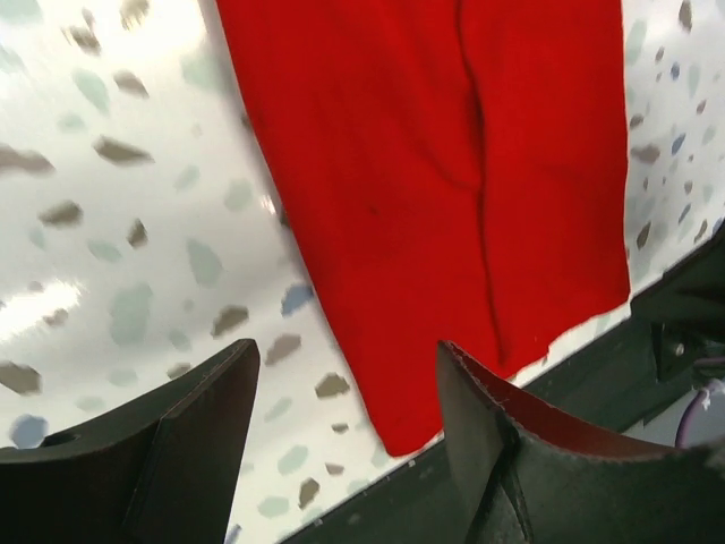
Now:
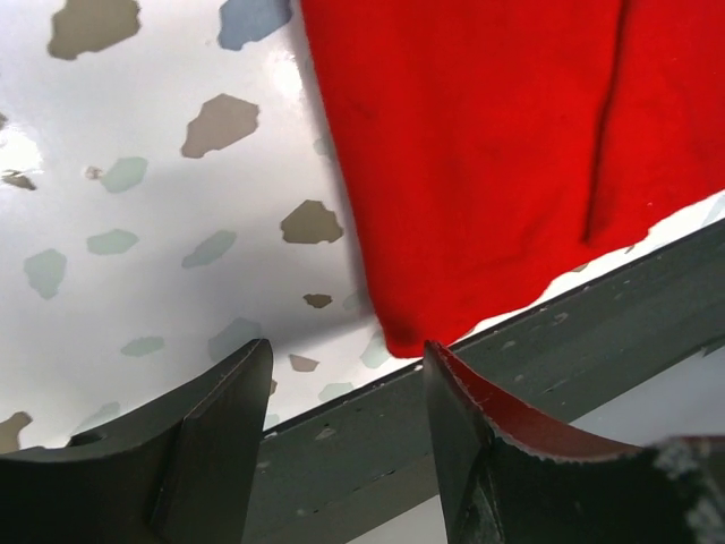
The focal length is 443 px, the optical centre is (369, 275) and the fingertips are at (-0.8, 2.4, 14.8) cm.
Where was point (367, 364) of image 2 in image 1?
[376, 465]
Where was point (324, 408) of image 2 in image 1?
[352, 500]
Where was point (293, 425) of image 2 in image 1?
[333, 514]
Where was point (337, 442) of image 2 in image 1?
[363, 524]
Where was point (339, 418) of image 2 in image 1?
[362, 506]
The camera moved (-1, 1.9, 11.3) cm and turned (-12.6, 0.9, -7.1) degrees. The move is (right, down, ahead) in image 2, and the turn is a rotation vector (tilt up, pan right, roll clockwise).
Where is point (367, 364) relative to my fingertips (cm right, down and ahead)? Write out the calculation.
Same point in image 1: (376, 465)
Lens distortion: small
Corrected for the turn = (376, 465) rotated by (12.6, -0.9, 7.1) degrees = (353, 357)
Shift in x = 353 - 367 = -14 px
Pixels from centre = 353 - 369 = -16 px
Depth = (focal length · move right - pixels from centre · move ahead) / shift = (443 · (-1) - (-16) · 11.3) / (-14) = (-443 - (-180.8)) / (-14) = -262.2 / (-14) = 18.7 cm
Right of the camera = (x - centre x) · depth / focal length = (367 - 369) · 18.7 / 443 = -0.1 cm
Down from the camera = (y - centre y) · depth / focal length = (364 - 275) · 18.7 / 443 = 3.8 cm
Offset = (right, down, depth) - fingertips = (-0.1, 3.8, 18.7) - (-0.8, 2.4, 14.8) = (0.7, 1.4, 3.9) cm
Between the fingers? no
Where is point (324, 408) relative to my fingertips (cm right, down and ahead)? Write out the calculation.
Same point in image 1: (352, 500)
Lens distortion: small, but the shift is too small to rely on once the turn is undone
Estimated depth ≈ 18.1 cm
Right of the camera = (x - centre x) · depth / focal length = (324 - 369) · 18.1 / 443 = -1.8 cm
Down from the camera = (y - centre y) · depth / focal length = (408 - 275) · 18.1 / 443 = 5.4 cm
Offset = (right, down, depth) - fingertips = (-1.8, 5.4, 18.1) - (-0.8, 2.4, 14.8) = (-1.0, 3.0, 3.3) cm
Between the fingers? no
